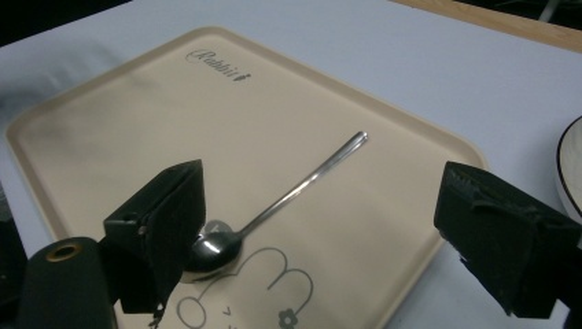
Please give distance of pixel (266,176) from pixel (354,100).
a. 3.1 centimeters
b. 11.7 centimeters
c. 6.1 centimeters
b

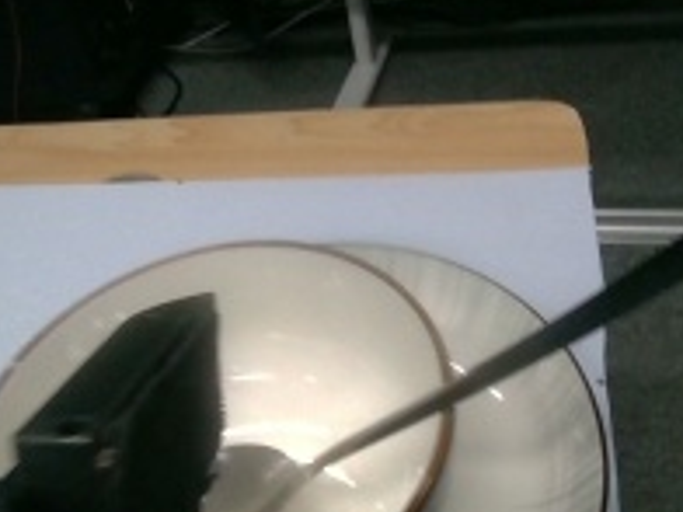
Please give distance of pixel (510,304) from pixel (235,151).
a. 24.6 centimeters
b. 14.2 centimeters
a

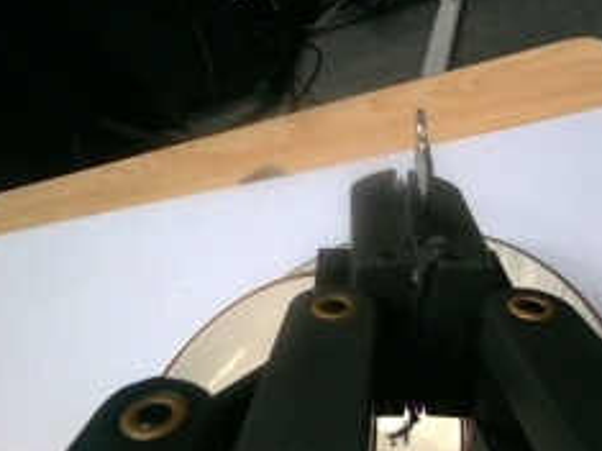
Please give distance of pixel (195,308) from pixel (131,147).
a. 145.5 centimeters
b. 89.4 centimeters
a

